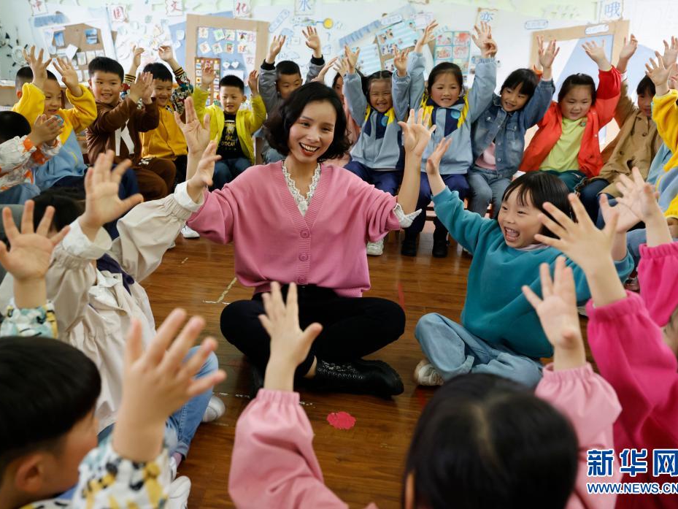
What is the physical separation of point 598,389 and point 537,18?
4248 mm

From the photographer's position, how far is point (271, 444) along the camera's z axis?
68cm

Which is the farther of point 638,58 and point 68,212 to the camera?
point 638,58

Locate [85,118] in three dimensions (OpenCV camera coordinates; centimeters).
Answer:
(-151, -81, 313)

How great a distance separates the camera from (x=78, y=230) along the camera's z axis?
102 cm

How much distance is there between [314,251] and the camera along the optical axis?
5.89 feet

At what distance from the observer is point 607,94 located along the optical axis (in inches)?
131

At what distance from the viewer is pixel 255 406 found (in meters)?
0.70

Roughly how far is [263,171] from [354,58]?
5.95 feet

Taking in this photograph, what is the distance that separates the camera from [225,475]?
1326 mm

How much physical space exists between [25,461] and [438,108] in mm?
3193

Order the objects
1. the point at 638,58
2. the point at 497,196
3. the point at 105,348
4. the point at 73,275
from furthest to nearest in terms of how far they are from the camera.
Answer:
the point at 638,58 → the point at 497,196 → the point at 105,348 → the point at 73,275

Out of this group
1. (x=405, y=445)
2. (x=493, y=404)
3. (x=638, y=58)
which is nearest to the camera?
(x=493, y=404)

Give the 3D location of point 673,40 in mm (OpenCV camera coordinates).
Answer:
(1657, -1058, 2662)

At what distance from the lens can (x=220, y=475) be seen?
4.36 ft

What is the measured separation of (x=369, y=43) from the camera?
14.7 feet

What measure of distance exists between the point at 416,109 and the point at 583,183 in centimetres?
113

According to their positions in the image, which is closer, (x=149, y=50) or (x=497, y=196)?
(x=497, y=196)

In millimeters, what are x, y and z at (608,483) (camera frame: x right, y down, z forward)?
(387, 328, 771)

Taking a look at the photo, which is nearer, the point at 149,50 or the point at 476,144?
the point at 476,144

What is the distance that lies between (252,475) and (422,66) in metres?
3.12

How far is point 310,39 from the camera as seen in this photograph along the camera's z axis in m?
3.30

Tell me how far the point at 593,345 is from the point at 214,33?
175 inches
